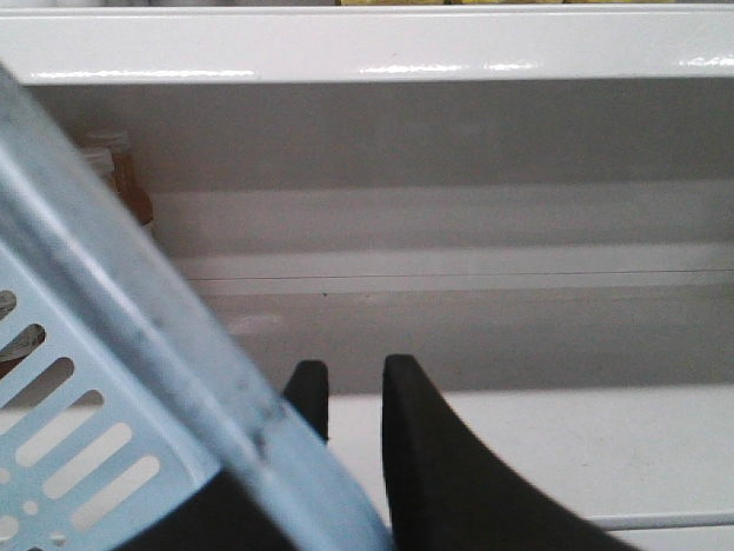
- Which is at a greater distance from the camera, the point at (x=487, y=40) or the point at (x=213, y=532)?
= point at (x=487, y=40)
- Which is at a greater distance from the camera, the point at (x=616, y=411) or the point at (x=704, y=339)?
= point at (x=704, y=339)
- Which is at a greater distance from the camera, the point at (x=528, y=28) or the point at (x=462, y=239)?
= point at (x=462, y=239)
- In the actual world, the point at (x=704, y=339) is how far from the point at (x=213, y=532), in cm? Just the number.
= 59.5
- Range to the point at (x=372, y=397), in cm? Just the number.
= 45.5
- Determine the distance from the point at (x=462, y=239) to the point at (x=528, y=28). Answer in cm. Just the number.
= 40.2
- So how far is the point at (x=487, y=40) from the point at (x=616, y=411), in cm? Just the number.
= 31.0
